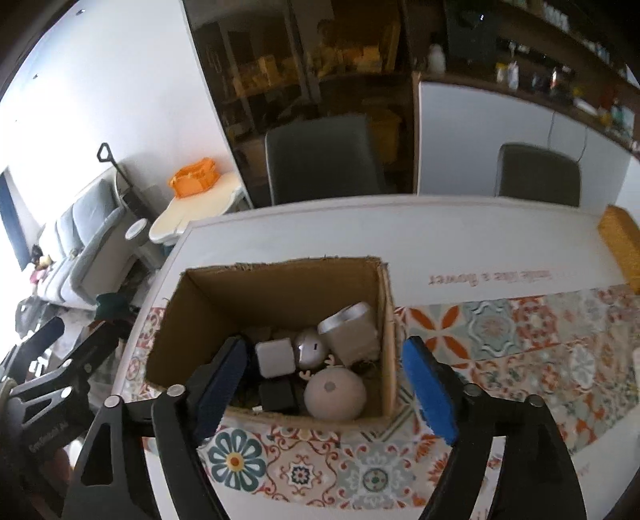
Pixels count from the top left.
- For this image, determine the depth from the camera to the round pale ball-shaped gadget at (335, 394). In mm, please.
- 253 mm
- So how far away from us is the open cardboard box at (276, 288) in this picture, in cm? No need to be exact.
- 27 cm
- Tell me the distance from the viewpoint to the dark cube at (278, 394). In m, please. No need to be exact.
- 0.27 m
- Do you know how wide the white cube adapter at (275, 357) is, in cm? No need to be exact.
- 5 cm
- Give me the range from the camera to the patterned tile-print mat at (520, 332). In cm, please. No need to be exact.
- 29 cm
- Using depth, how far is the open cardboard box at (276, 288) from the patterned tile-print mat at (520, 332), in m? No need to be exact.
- 0.37 m
